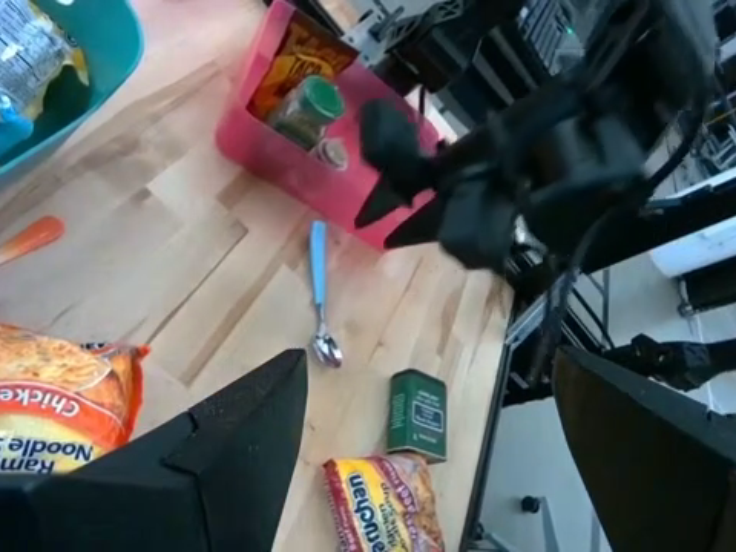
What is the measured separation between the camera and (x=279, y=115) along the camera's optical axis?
0.451 m

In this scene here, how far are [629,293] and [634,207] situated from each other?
375.7 cm

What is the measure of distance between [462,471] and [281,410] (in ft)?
1.674

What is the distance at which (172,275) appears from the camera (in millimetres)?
406

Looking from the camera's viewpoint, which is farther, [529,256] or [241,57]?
[529,256]

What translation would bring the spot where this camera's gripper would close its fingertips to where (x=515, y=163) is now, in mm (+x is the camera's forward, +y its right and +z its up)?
(233, 89, 98)

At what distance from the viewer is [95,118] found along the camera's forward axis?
410 mm

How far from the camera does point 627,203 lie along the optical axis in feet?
0.957

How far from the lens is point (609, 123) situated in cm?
29.9

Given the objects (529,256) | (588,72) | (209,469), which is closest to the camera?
(209,469)

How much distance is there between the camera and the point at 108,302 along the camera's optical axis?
0.364 m

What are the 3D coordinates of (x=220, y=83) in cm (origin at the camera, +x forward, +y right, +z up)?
(51.7, -15.2, 19.8)

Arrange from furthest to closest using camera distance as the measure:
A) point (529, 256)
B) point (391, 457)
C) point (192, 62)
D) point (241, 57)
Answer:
point (529, 256) → point (241, 57) → point (192, 62) → point (391, 457)

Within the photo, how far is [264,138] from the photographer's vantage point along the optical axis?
0.458m

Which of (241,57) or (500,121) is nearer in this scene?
(500,121)

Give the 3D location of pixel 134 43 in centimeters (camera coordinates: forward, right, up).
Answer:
(32.1, -14.8, 14.8)

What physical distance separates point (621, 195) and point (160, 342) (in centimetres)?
33.4

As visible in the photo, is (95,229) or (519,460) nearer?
(95,229)

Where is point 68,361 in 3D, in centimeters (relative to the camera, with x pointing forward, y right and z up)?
(30.2, -17.9, -5.1)

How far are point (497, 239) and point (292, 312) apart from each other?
209mm

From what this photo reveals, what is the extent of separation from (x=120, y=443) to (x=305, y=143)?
0.956ft

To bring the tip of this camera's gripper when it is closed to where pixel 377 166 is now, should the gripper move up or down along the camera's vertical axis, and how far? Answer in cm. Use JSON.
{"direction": "up", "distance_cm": 9.7}

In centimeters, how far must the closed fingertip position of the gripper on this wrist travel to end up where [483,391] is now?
54.4

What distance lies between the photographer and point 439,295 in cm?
63.4

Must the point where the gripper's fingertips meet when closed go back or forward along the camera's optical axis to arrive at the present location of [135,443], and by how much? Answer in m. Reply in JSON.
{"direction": "back", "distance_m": 0.043}

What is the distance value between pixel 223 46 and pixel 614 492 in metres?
0.575

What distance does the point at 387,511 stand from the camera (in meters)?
0.407
